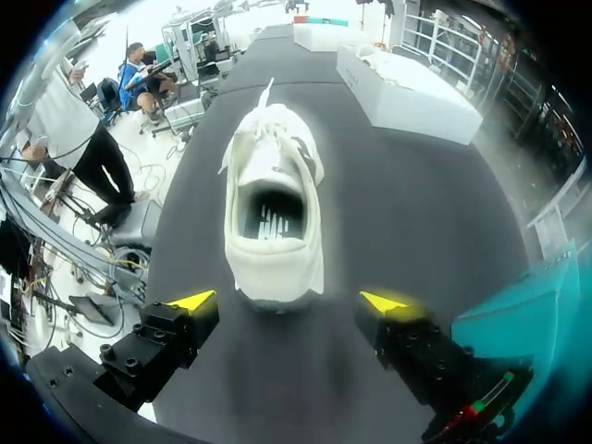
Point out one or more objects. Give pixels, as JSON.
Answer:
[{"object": "shoe", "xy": [272, 203]}]

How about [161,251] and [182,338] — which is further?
[161,251]

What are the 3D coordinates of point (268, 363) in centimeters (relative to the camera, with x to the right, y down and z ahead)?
(-2.2, 14.1, 16.0)

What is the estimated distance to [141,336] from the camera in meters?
0.053

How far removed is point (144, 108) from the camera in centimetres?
155.2

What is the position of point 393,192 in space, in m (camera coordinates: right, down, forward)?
(0.146, -0.043, 0.246)

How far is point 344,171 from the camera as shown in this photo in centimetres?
26.7

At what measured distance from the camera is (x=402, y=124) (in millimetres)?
304

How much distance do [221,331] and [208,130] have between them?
0.360 m

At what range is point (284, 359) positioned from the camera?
0.530ft

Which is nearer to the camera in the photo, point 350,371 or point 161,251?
point 350,371

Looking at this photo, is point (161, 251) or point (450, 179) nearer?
point (161, 251)

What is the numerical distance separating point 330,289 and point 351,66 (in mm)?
500

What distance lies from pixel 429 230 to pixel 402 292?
9.8 centimetres

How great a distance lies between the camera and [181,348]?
0.063 meters

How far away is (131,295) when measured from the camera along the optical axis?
685 millimetres

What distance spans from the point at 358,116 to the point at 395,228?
25.4 cm

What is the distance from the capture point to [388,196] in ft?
0.801
